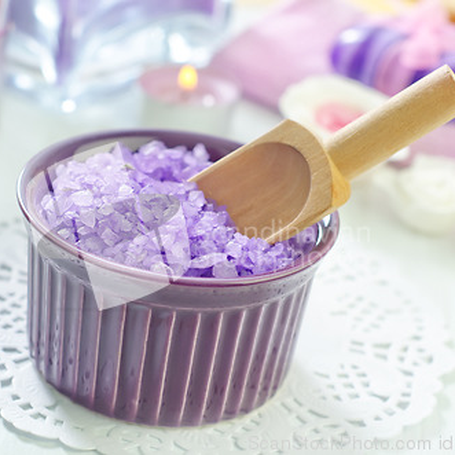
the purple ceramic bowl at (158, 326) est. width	8.7 cm.
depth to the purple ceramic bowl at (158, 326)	40.1 cm.
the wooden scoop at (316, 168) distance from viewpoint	41.6 cm.
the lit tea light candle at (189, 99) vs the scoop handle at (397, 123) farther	The lit tea light candle.
